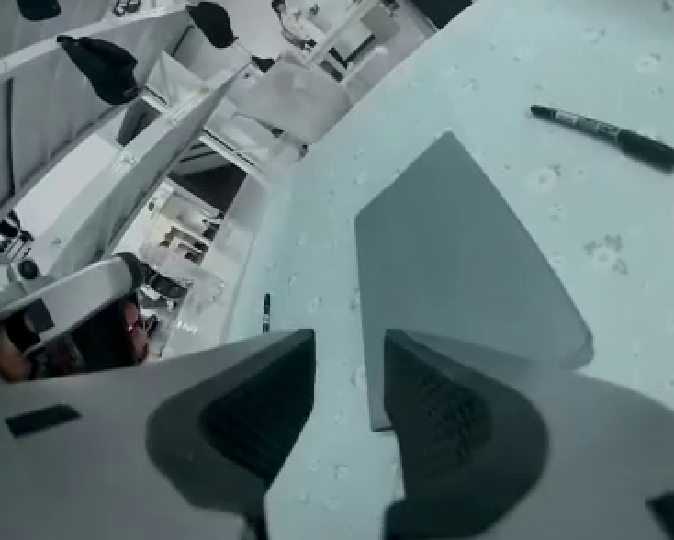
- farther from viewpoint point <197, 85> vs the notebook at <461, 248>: Point <197, 85>
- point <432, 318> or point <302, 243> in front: Point <432, 318>
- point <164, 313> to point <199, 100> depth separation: 2932 mm
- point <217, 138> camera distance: 1535 mm
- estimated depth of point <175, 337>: 938 mm
